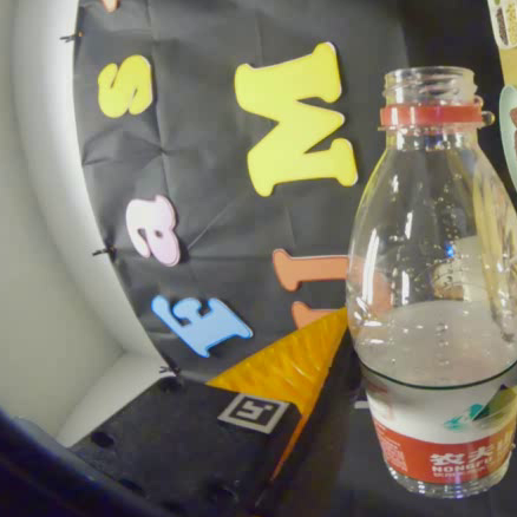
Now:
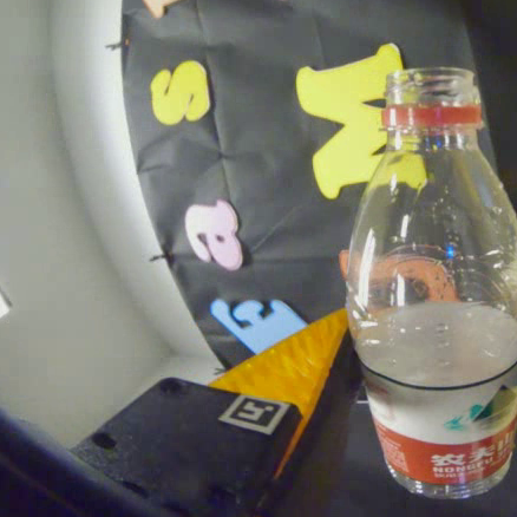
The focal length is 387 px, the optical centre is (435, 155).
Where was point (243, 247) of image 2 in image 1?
[180, 243]
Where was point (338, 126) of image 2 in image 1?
[272, 124]
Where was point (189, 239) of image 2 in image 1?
[130, 233]
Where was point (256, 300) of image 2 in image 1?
[194, 298]
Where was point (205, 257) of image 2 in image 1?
[145, 253]
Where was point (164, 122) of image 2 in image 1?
[108, 115]
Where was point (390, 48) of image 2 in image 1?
[326, 47]
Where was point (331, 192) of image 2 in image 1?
[264, 190]
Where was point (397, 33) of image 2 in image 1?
[334, 32]
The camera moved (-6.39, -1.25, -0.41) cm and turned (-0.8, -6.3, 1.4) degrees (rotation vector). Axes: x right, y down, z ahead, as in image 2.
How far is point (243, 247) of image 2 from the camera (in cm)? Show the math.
In image 1: (180, 243)
Lens distortion: too large to triangulate
Depth by eye ≈ 101.6 cm
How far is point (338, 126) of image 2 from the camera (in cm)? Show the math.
In image 1: (272, 124)
Lens distortion: too large to triangulate
Depth by eye ≈ 90.1 cm
